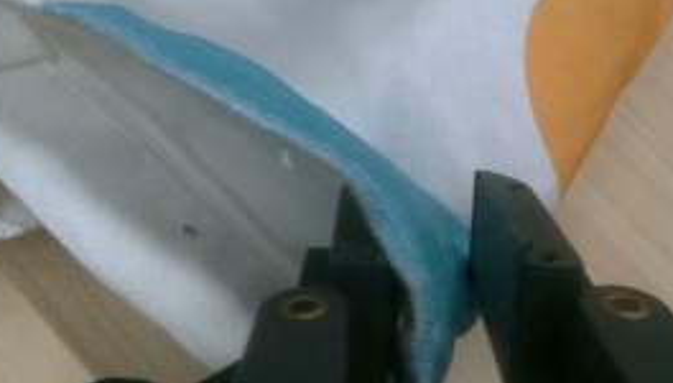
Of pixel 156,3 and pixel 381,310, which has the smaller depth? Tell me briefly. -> Pixel 381,310.
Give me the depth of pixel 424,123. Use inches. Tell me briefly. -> About 5.9 inches from the camera.
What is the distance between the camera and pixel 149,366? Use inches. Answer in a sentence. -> The depth is 3.8 inches.
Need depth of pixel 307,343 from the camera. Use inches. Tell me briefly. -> Estimated at 2.6 inches.
